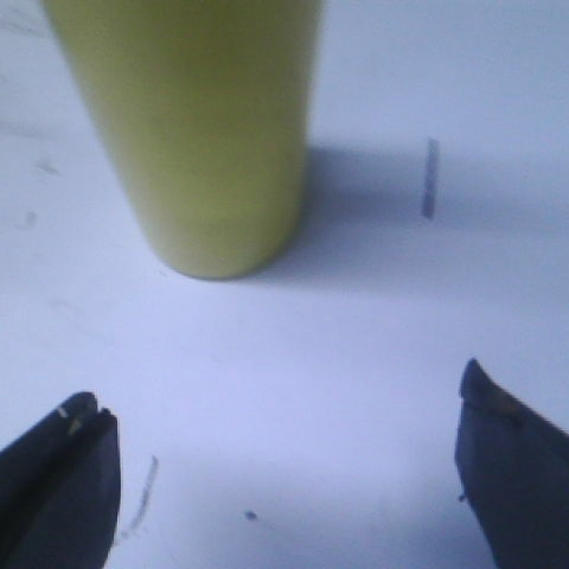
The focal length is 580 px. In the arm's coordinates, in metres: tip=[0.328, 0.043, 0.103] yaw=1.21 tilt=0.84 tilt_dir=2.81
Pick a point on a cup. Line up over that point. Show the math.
Cup: at (195, 85)
Where the gripper would land: (298, 487)
Offset right in the picture ≈ -0.017 m
Offset up in the picture ≈ 0.068 m
Picture right, in the arm's axes = (cos(yaw), sin(yaw)) = (cos(1.21), sin(1.21)) = (0.353, 0.936)
Picture up, in the arm's axes = (-sin(yaw), cos(yaw)) = (-0.936, 0.353)
Move = offset right × picture right + offset up × picture up = -0.017 × (0.353, 0.936) + 0.068 × (-0.936, 0.353) = (-0.070, 0.008) m
Target = tip + move = (0.328, 0.043) + (-0.070, 0.008) = (0.258, 0.051) m
Distance to move = √((-0.070)² + 0.008²) = 0.070 m
Lined up to begin with (within 0.02 m)? 0.070 ≥ 0.02, so no
